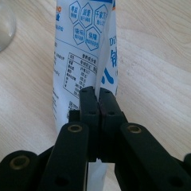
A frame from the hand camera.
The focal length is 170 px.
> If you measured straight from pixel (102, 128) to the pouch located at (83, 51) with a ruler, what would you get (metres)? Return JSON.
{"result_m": 0.064}
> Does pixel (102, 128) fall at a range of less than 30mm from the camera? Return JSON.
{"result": false}
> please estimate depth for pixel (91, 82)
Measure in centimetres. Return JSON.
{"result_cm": 12.8}
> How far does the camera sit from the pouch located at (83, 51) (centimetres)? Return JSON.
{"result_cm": 12.3}
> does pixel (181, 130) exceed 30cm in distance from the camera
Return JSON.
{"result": false}
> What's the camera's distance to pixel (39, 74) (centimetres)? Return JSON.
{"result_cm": 21.3}
